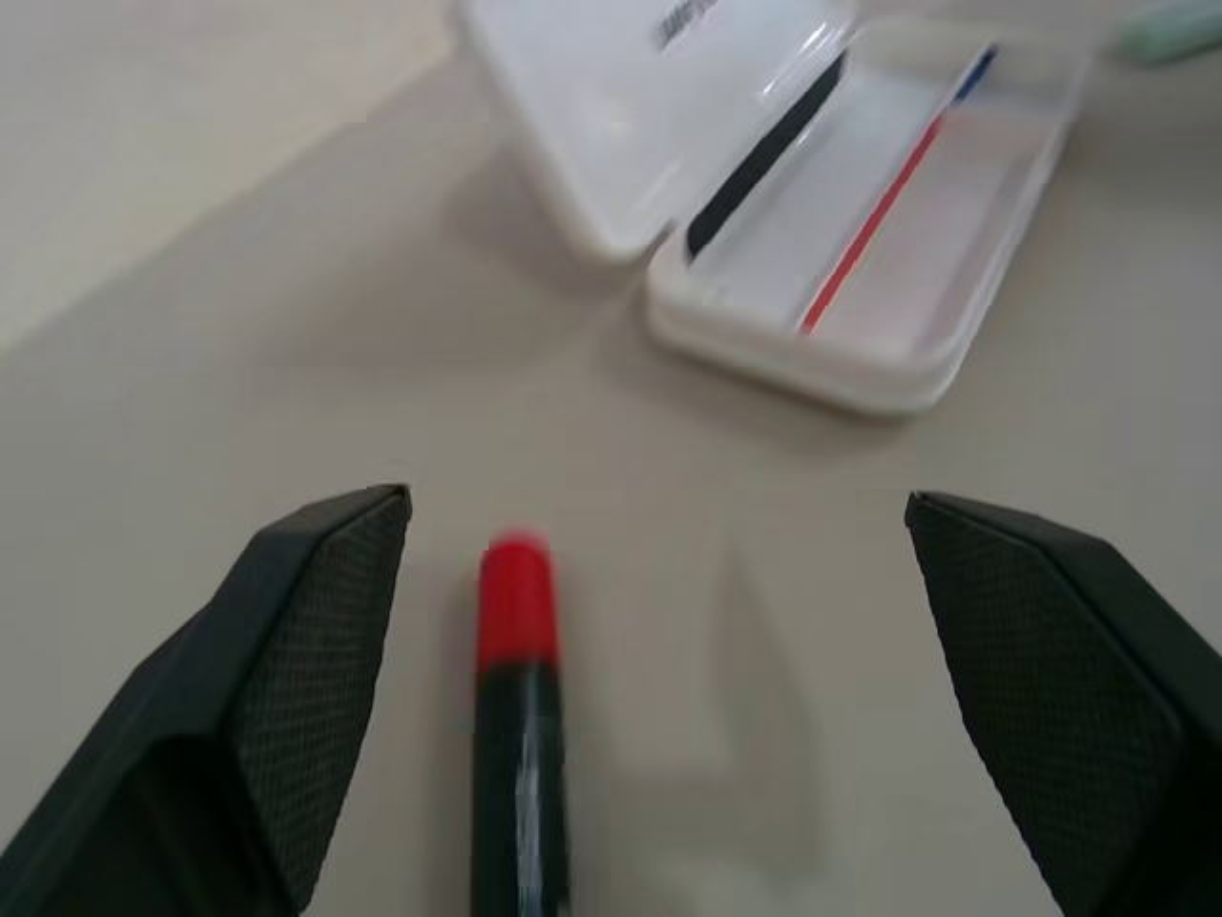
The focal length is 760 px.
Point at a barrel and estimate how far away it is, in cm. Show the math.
Position in the image: (516, 747)
Endpoints: (474, 725), (562, 725)
Size in the image = 562 - 474 = 88 px
Actual size ≈ 1.8 cm
Distance from the camera = focal length · actual size / size in the image = 760 · 1.8 / 88 = 15.5 cm
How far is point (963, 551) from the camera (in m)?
0.088
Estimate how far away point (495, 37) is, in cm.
19.8
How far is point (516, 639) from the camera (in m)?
0.162
